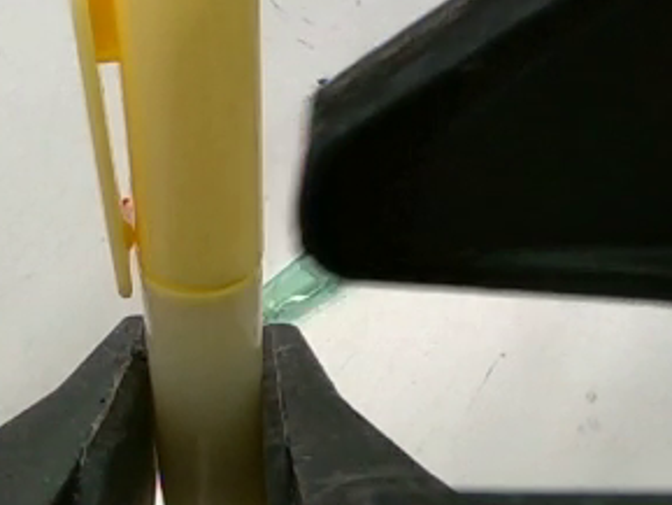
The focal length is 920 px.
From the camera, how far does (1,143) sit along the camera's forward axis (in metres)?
0.524

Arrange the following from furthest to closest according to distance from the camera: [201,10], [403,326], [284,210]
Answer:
[284,210]
[403,326]
[201,10]

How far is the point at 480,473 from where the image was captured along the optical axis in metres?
0.446

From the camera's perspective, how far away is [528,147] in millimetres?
64

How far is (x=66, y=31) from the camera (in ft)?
1.943

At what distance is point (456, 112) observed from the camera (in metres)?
0.063

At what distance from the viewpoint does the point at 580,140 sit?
0.063m

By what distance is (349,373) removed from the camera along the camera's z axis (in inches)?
18.40

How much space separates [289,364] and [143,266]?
2.7cm

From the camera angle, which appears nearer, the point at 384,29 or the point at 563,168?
the point at 563,168

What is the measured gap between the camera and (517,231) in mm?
67

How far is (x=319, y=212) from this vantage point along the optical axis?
0.067 metres

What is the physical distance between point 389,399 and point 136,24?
39.2cm

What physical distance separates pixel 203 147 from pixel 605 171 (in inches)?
1.64

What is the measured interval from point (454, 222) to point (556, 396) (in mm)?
433

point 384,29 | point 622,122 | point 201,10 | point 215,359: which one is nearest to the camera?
point 622,122

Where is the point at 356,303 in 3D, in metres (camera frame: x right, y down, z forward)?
(0.010, 0.027, 0.495)

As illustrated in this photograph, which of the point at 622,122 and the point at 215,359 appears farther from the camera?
the point at 215,359

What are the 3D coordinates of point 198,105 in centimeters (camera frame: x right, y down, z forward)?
(-1.4, -1.4, 8.9)

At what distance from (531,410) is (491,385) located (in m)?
0.023

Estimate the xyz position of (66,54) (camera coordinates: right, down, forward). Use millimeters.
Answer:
(-175, -129, 578)

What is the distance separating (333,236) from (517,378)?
16.96 inches

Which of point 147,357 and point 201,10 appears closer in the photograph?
point 201,10
